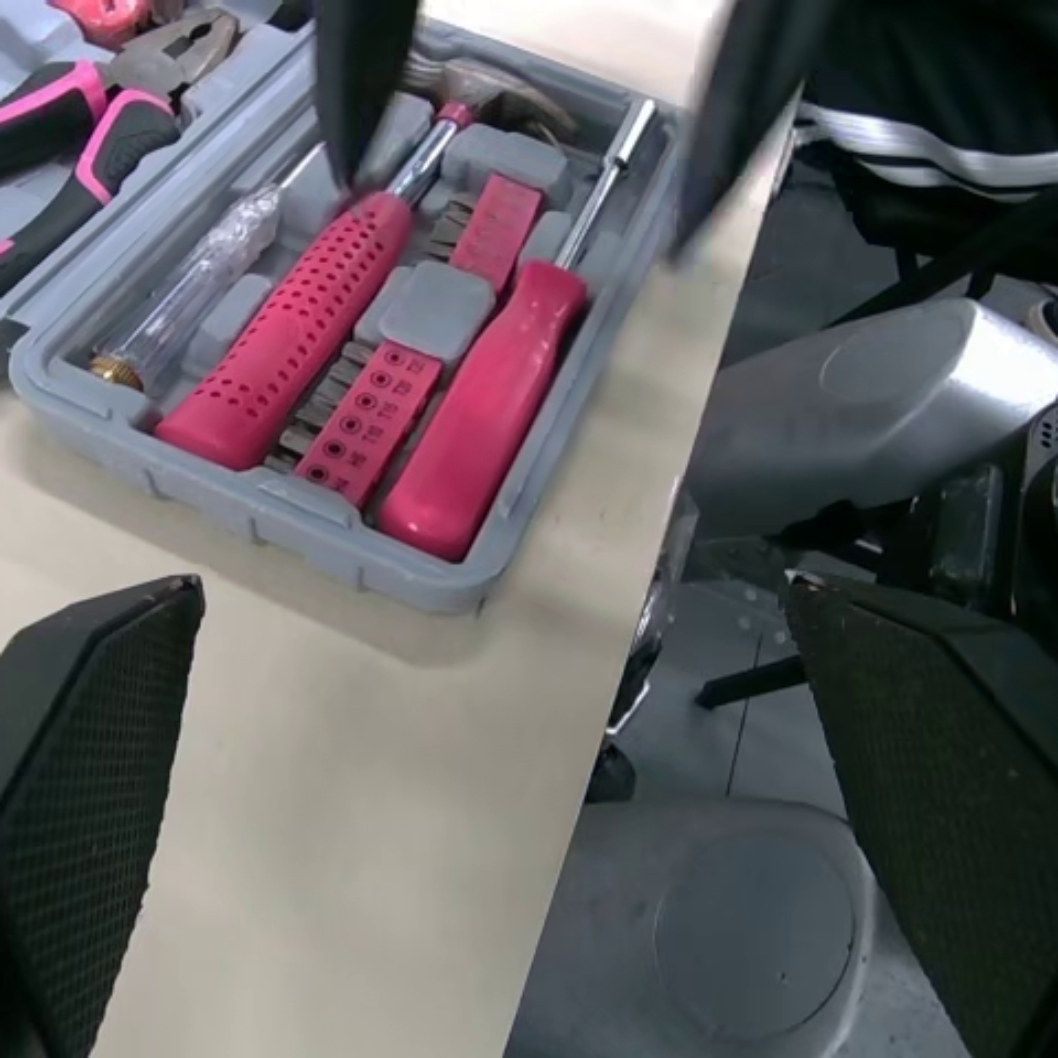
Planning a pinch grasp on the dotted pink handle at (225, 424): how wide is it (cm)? It measures about 2.0 cm.
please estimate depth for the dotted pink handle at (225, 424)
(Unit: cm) It's roughly 18.8 cm from the lens.
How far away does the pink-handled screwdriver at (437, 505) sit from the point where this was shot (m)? Depth: 0.181 m.
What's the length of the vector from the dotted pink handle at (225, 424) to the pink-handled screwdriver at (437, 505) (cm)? Looks like 5.0 cm.
